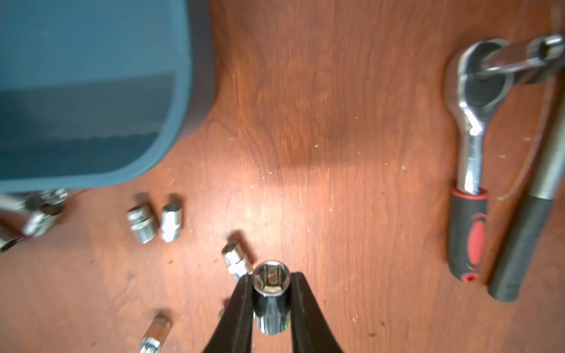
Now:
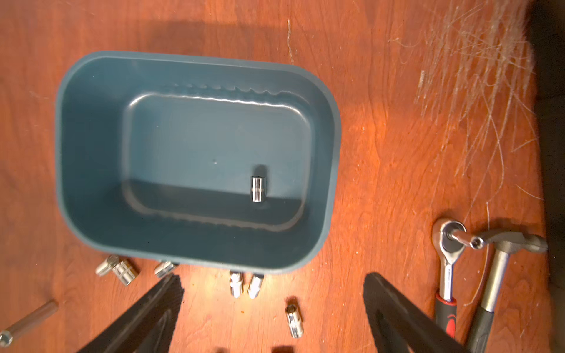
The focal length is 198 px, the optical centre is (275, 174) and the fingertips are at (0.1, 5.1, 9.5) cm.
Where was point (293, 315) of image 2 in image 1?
[233, 255]
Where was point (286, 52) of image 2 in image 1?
out of view
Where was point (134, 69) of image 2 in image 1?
out of view
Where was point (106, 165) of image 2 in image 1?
out of view
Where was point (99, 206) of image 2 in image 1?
out of view
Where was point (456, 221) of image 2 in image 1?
[491, 40]
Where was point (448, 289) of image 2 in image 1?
[474, 174]
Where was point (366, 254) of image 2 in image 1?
[332, 145]
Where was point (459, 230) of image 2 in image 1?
[499, 50]
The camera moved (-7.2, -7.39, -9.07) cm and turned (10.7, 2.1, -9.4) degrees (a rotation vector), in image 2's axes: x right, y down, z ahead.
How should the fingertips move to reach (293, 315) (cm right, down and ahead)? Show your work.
In image 1: (233, 255)
Lens distortion: small
Corrected for the turn = (233, 255) rotated by (-10.7, -2.1, 9.4) degrees = (203, 293)
Shift in x = 203 - 293 = -90 px
Pixels from centre = 203 - 275 = -72 px
Depth = (focal length * move right - pixels from centre * move ahead) / shift = (198 * (-7.2) - (-72) * (-9.07)) / (-90) = (-1425.6 - 653.04) / (-90) = -2078.64 / (-90) = 23.1 cm
Right of the camera ~ 2.2 cm
Down from the camera ~ 15.4 cm
Offset = (right, down, depth) - fingertips = (2.2, 15.4, 23.1) - (0.1, 5.1, 9.5) = (2.1, 10.3, 13.6) cm
Between the fingers? no
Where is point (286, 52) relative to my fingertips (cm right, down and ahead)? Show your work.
In image 1: out of view, so can't triangulate
Depth by eye ~ 21.7 cm
Right of the camera ~ 1.3 cm
Down from the camera ~ -12.5 cm
Offset = (right, down, depth) - fingertips = (1.3, -12.5, 21.7) - (0.1, 5.1, 9.5) = (1.2, -17.6, 12.2) cm
Between the fingers? no
